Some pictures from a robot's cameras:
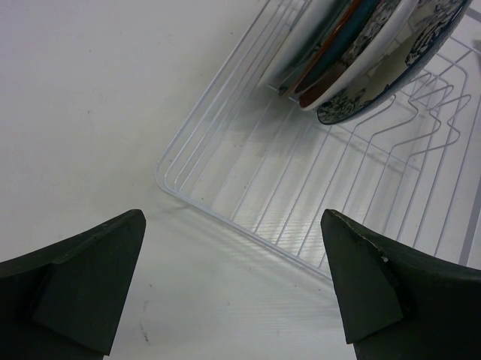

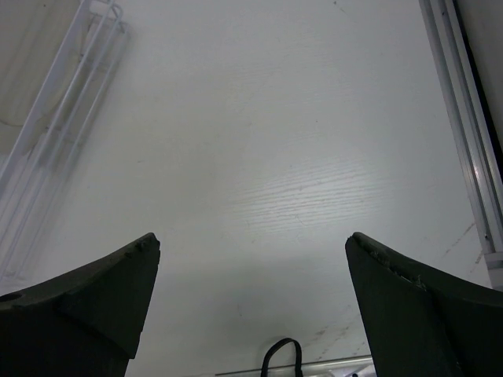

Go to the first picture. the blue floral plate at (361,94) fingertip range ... 23.6 cm
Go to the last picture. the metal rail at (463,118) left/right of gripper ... Right
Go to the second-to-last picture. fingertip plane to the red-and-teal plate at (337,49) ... 19.1 cm
